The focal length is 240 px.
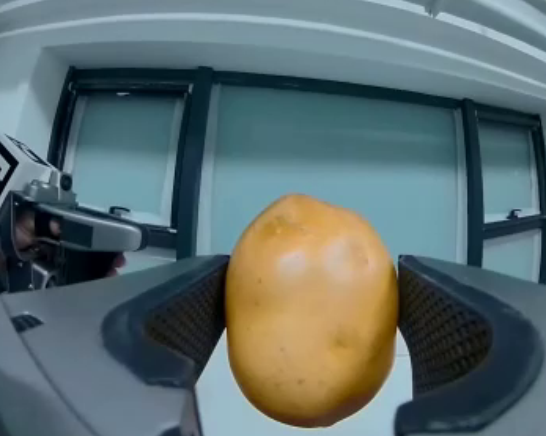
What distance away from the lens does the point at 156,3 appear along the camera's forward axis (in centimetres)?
83.3

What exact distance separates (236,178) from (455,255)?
4.846 feet

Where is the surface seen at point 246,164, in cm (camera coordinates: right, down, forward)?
(-15.0, -28.4, 128.2)

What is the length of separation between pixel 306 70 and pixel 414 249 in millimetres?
1253

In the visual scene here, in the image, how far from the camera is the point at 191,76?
1145 millimetres

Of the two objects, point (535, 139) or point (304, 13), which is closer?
point (304, 13)

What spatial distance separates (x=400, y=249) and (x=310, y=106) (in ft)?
3.351

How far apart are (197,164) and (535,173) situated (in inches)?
100.17

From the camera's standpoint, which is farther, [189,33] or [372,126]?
[372,126]

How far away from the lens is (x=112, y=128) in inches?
49.12

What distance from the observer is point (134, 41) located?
0.886 meters

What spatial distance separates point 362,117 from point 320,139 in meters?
0.308

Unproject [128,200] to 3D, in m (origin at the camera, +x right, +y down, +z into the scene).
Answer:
(-0.813, -0.058, 1.294)

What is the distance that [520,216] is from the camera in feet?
4.259

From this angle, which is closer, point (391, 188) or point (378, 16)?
point (378, 16)

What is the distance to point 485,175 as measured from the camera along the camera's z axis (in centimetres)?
128.0

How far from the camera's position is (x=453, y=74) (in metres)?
0.876

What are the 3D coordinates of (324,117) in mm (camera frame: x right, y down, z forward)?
(292, -571, 1253)

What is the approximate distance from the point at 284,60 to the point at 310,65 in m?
0.143

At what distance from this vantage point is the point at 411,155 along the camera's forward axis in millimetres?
1277

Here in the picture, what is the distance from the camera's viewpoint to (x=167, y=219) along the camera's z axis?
4.180 feet
